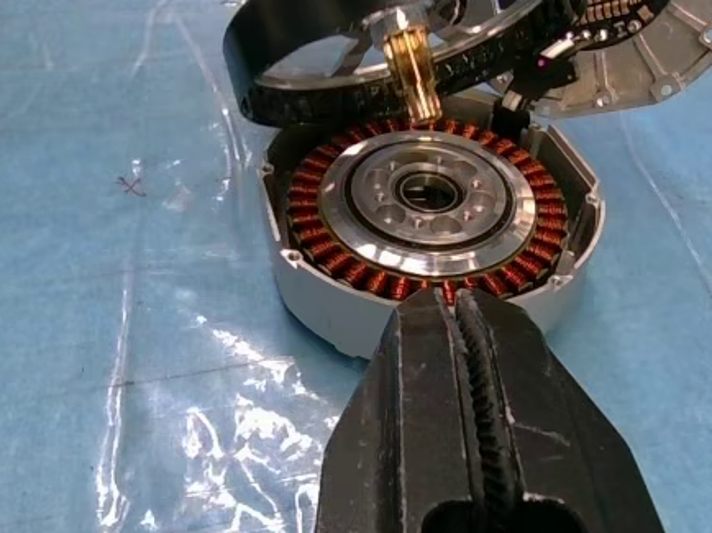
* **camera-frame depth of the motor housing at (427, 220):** 17 cm
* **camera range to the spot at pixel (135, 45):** 28 cm
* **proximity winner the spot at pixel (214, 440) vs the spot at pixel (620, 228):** The spot at pixel (214, 440)
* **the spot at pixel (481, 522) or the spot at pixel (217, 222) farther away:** The spot at pixel (217, 222)
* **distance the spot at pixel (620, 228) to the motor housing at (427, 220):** 8 cm
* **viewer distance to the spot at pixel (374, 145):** 19 cm
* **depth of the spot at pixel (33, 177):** 22 cm
